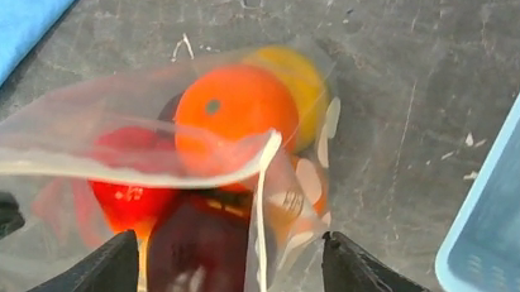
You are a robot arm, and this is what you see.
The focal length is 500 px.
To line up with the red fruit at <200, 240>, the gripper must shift left.
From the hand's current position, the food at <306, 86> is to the right.
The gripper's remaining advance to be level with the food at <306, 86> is 15.6 centimetres.
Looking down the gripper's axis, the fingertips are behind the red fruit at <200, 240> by 6.5 centimetres.
